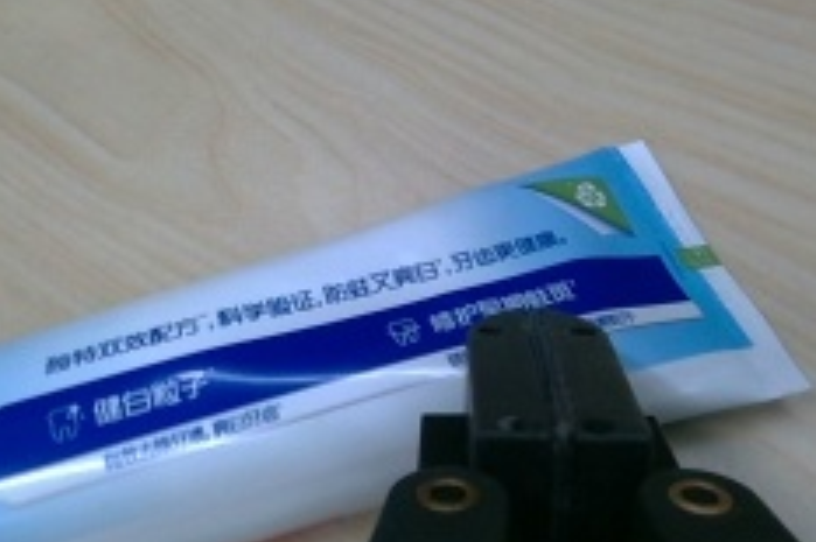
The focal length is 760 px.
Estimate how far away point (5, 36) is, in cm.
19.1
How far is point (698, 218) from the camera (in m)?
0.147
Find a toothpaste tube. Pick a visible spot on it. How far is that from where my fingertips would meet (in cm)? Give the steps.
Where the fingertips would meet: pixel (514, 358), depth ≈ 11.2 cm
Toothpaste tube: pixel (190, 424), depth ≈ 10.7 cm
Forward = object depth - fingertip depth = 10.7 - 11.2 = -0.5 cm
Right of the fingertips ≈ -4.6 cm
Down from the fingertips ≈ 0.9 cm
Total distance = √(forward² + right² + down²) = √((-0.5)² + (-4.6)² + 0.9²) = 4.7 cm
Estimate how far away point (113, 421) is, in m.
0.107
